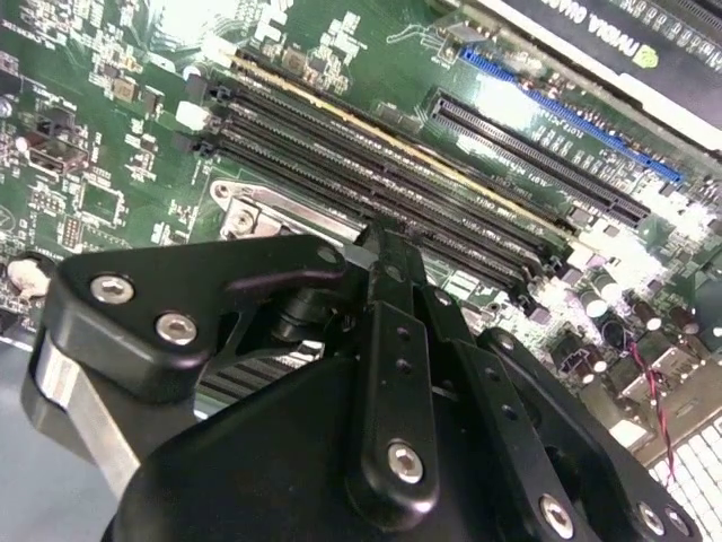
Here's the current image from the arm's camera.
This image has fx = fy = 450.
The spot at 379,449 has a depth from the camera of 6.2 cm.
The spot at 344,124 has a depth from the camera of 16.1 cm.
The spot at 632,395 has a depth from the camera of 19.8 cm.
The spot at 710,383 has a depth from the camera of 18.0 cm.
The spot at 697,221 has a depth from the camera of 17.3 cm.
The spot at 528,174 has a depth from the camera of 16.8 cm.
